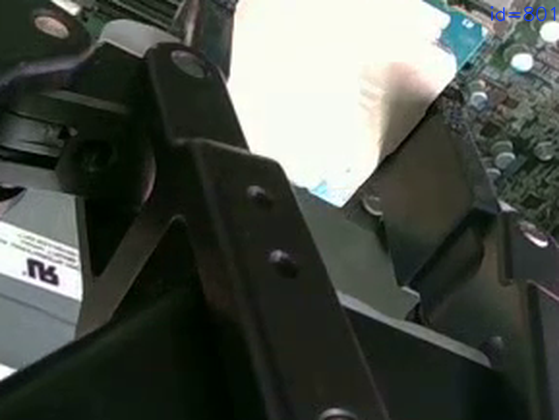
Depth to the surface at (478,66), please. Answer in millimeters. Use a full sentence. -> The distance between the lens and the surface at (478,66) is 280 millimetres.
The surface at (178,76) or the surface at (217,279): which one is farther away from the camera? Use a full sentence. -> Of the two, the surface at (178,76) and the surface at (217,279), the farther is the surface at (178,76).
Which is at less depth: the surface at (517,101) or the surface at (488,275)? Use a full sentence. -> Of the surface at (517,101) and the surface at (488,275), the one in front from the camera's view is the surface at (488,275).
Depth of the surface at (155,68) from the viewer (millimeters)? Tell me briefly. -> The scene depth at the surface at (155,68) is 108 millimetres.
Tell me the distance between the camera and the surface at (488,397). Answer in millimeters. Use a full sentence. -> As far as I can tell, the surface at (488,397) is 93 millimetres from the camera.
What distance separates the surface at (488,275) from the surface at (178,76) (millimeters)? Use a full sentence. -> The vector from the surface at (488,275) to the surface at (178,76) has a length of 55 millimetres.
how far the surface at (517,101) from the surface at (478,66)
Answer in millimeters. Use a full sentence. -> The surface at (517,101) and the surface at (478,66) sit about 23 millimetres from each other.
